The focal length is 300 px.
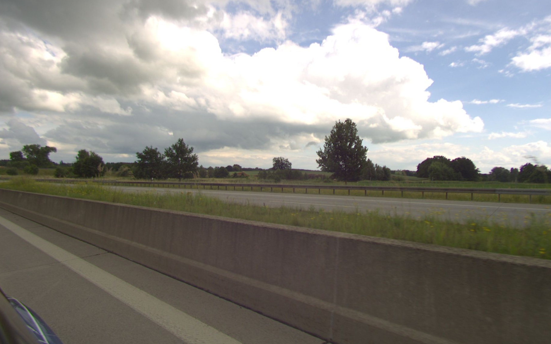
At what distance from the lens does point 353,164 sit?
1373 inches

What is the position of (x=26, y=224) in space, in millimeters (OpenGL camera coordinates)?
(-8004, -1640, -9703)

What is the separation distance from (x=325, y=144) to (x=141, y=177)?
4540 centimetres

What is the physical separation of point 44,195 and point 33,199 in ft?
4.02

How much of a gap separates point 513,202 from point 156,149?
218 ft

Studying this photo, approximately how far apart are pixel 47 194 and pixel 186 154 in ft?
167

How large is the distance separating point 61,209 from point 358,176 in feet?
103

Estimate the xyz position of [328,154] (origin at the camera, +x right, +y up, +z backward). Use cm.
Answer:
(653, 208, -3718)

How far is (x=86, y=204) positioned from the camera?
282 inches

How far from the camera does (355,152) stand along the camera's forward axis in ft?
114

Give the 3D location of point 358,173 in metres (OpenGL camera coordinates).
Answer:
(9.73, -0.21, -35.40)

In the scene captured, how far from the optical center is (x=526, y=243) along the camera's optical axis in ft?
7.53

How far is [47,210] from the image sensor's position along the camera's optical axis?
9361mm

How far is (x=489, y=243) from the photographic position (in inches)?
87.8

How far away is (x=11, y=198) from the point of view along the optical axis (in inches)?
533

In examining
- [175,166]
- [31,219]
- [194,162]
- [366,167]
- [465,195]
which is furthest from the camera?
[194,162]

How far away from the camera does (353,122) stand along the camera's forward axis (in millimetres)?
36917

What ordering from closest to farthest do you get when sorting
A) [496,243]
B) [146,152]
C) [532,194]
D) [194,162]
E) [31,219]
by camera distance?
[496,243], [31,219], [532,194], [194,162], [146,152]

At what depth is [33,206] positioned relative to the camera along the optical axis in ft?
34.8

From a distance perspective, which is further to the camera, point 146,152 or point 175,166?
point 146,152

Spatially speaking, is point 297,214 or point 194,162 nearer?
point 297,214

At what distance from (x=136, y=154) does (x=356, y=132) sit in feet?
170

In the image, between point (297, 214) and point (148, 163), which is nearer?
point (297, 214)
